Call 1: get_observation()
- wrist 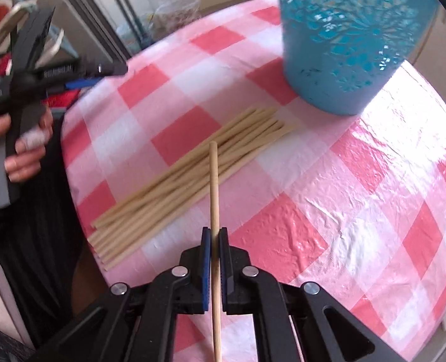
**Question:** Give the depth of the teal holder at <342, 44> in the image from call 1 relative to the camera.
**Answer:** 8.8 cm

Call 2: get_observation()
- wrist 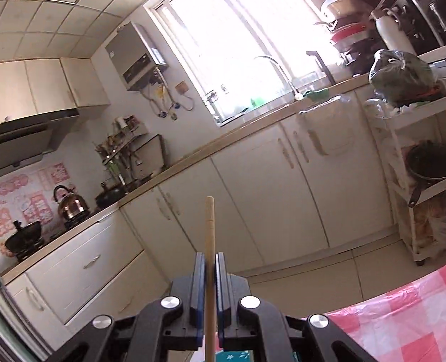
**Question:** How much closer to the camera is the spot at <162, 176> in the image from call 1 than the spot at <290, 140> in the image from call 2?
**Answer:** 73.7 cm

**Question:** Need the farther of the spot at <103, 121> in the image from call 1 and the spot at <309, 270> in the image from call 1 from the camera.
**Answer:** The spot at <103, 121> in the image from call 1

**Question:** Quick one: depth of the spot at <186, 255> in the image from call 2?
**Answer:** 127.7 cm

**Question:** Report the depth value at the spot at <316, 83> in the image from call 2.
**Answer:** 121.8 cm

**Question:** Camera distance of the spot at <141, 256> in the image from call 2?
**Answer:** 130.7 cm

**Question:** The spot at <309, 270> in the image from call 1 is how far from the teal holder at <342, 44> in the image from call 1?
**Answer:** 16.1 cm

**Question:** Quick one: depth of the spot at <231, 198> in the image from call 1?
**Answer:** 14.6 cm

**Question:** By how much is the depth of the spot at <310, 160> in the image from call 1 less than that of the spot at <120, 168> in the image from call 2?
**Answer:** 157.0 cm

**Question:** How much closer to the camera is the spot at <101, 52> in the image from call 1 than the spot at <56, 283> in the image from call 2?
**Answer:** 34.9 cm

